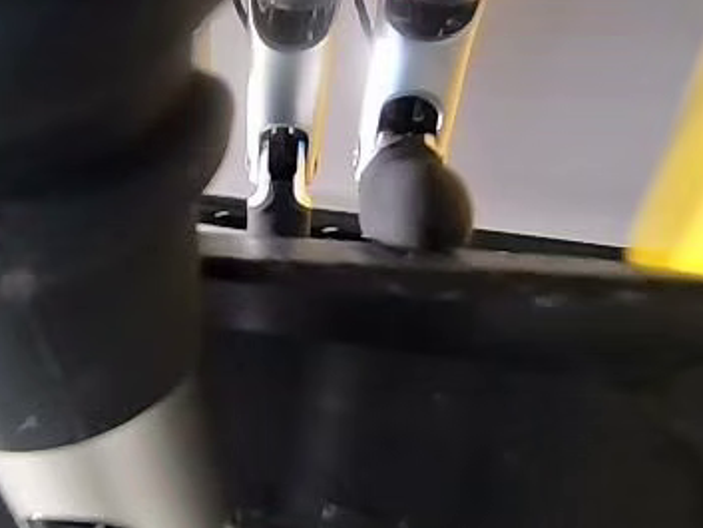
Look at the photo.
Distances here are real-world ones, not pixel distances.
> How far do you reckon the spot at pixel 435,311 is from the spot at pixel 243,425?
Roughly 3.0 cm.
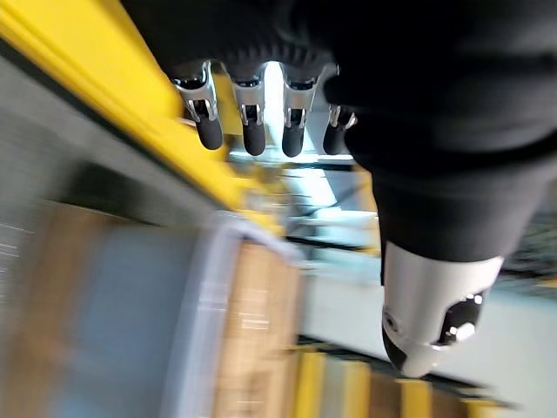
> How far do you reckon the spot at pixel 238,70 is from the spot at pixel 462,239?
Roughly 9.0 cm.
